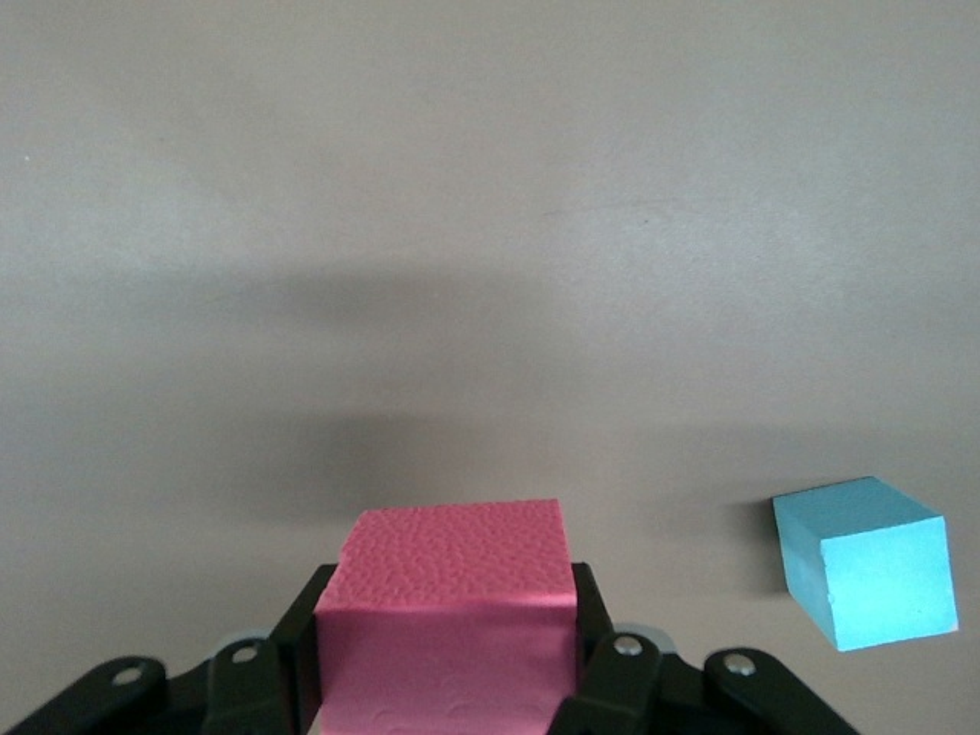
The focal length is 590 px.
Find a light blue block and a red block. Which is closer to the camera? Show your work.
Light blue block: pixel (864, 558), depth ≈ 28.5 cm
Red block: pixel (443, 604), depth ≈ 13.1 cm
Comparison: 13.1 < 28.5
Answer: red block
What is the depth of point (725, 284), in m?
0.32
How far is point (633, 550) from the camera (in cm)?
35.0
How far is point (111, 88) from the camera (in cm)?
32.2
